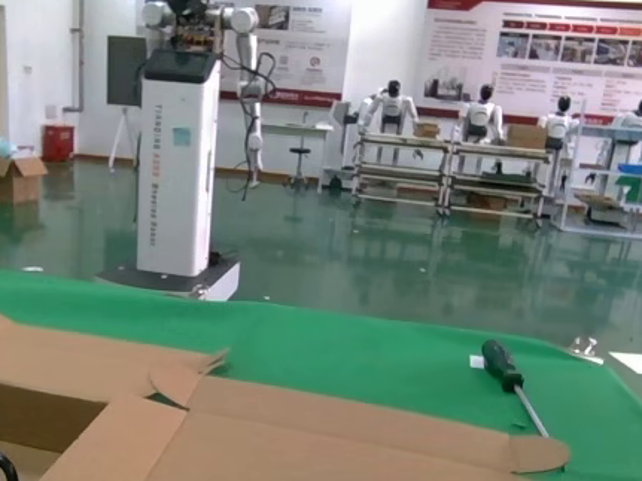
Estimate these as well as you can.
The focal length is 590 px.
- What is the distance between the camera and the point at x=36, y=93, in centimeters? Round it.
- 651 centimeters
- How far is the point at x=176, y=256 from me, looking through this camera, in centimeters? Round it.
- 257 centimeters
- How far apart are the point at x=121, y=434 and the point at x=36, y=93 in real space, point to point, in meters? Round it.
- 7.12 meters
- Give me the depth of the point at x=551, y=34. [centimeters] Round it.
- 647 centimeters
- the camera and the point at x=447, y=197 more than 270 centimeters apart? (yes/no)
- yes
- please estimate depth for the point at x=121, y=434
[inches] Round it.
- 14 inches
